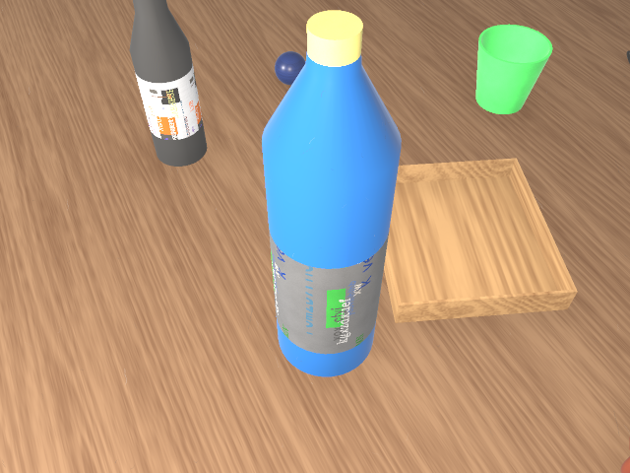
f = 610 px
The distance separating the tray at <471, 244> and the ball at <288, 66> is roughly 33.3 cm.
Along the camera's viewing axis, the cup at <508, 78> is 71.9 cm out.
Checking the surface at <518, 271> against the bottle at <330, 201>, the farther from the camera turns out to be the surface at <518, 271>.
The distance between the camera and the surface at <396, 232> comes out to 63.7 cm.
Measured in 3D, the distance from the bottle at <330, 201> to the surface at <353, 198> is 1.4 cm.
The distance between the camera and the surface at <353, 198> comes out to 36.4 cm.
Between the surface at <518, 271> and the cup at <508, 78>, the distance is 25.1 cm.
